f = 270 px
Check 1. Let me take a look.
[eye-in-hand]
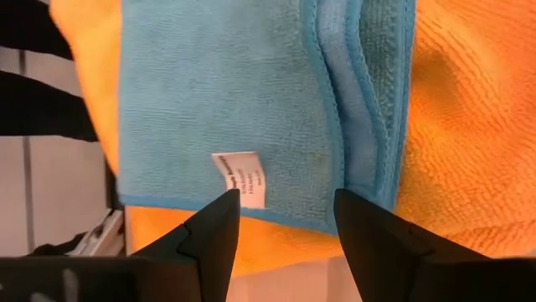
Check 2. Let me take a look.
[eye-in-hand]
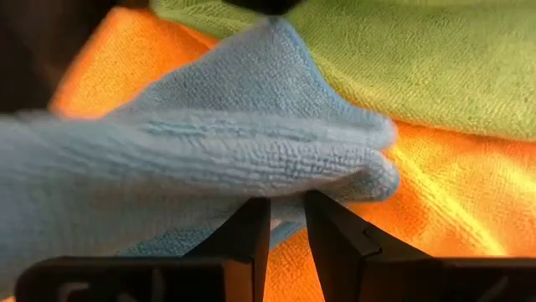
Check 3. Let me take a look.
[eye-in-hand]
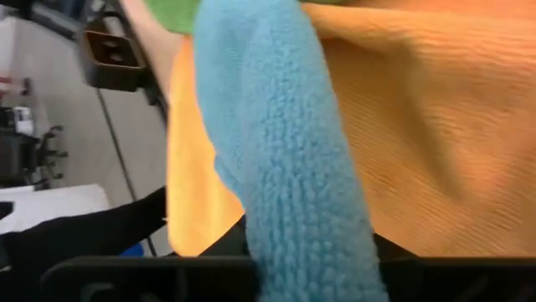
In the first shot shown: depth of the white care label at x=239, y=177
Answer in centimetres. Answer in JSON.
{"answer_cm": 13.4}

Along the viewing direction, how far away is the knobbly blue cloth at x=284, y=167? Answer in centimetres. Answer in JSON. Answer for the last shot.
{"answer_cm": 6.4}

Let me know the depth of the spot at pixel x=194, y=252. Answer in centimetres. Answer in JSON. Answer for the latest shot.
{"answer_cm": 21.2}

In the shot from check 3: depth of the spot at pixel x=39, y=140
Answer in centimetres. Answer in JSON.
{"answer_cm": 318.8}

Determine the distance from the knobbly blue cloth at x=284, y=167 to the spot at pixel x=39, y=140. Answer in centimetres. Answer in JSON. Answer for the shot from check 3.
{"answer_cm": 412.0}

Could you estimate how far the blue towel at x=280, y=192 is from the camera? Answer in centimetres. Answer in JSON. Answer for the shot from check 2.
{"answer_cm": 9.5}

